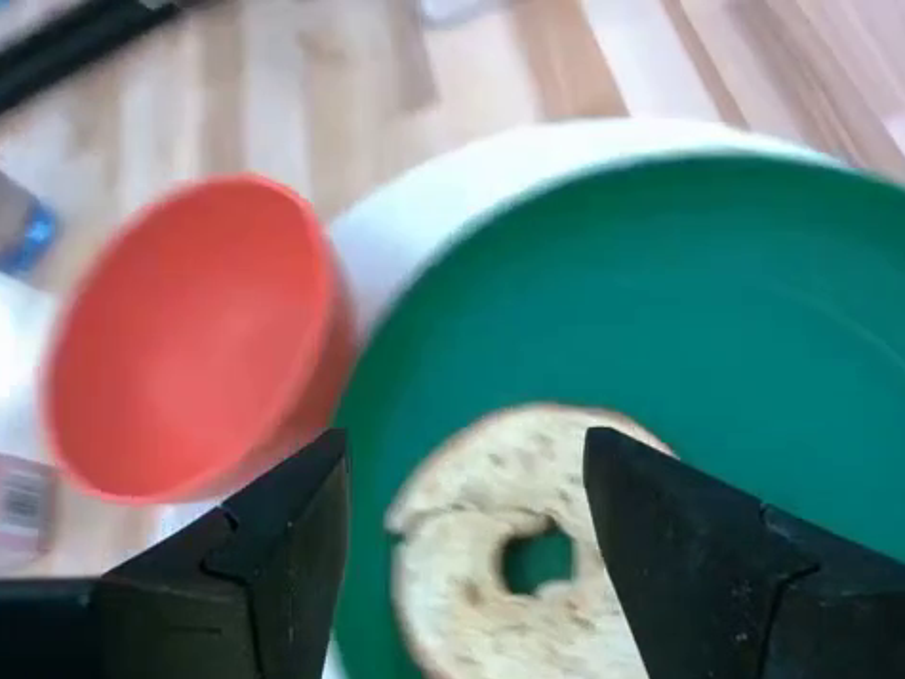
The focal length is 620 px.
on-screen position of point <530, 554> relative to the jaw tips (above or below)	below
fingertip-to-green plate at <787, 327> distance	17.2 centimeters
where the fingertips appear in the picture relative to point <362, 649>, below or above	above
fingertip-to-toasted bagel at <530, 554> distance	12.5 centimeters
